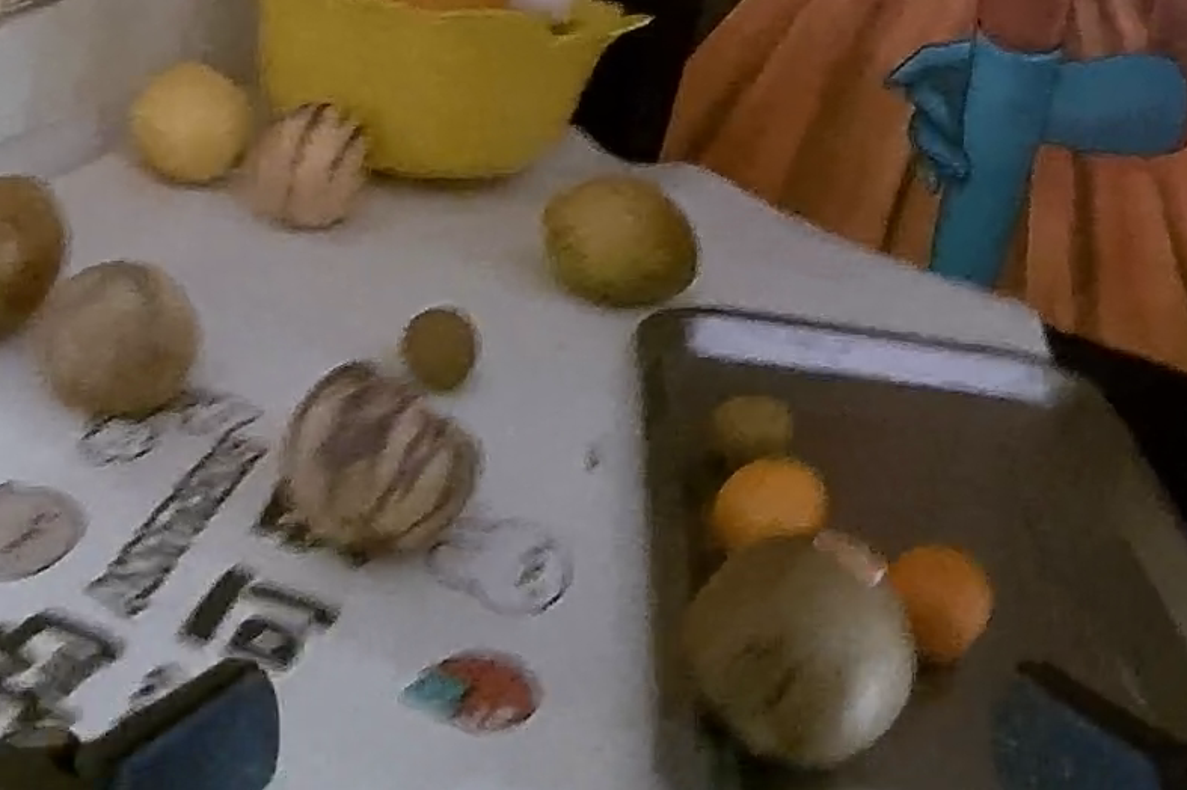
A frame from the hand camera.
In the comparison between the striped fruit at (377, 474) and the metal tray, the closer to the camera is the striped fruit.
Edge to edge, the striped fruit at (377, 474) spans 0.049 metres.
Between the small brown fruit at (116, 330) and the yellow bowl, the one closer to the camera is the small brown fruit.
